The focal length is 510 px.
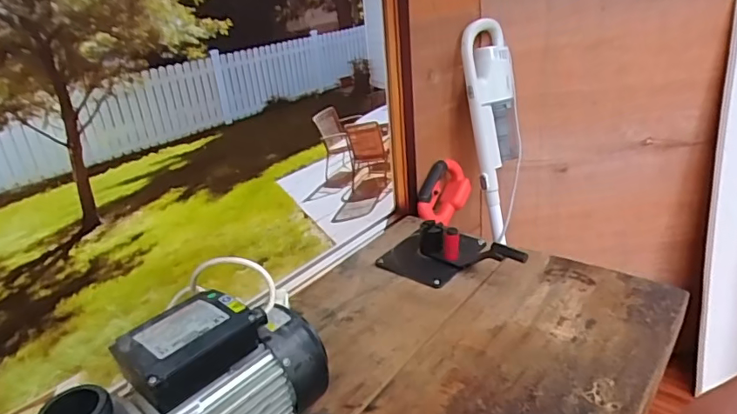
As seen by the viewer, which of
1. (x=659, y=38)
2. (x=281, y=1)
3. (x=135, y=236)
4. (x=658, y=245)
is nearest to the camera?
(x=135, y=236)

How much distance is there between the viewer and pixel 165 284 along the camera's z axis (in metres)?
0.770

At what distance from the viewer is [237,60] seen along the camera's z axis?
770 millimetres

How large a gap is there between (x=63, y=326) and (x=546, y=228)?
1242 mm

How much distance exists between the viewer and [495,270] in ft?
3.201

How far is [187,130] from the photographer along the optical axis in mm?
739

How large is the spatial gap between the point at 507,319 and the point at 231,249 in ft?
1.552

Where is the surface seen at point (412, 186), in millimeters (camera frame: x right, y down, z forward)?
(105, -49, 1212)

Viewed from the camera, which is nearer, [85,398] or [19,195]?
[85,398]

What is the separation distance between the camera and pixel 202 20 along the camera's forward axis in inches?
28.14

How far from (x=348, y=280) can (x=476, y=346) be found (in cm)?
30.2

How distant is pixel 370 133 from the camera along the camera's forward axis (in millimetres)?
1039

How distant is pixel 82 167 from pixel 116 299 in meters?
0.194

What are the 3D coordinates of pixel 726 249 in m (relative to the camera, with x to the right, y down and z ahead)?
(1.099, 0.130, 1.567)

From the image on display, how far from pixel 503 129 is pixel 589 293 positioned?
0.494 metres

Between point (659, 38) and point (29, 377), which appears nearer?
point (29, 377)

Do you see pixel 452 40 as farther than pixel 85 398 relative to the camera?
Yes

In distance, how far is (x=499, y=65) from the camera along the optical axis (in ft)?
3.958

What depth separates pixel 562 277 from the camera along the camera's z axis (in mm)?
942

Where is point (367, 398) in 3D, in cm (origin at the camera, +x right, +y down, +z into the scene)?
(-0.2, 27.7, 73.5)

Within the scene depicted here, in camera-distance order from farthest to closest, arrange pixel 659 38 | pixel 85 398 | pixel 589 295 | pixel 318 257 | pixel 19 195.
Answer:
1. pixel 659 38
2. pixel 318 257
3. pixel 589 295
4. pixel 19 195
5. pixel 85 398

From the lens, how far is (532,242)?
1510 millimetres

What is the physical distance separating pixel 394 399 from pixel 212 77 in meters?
0.536
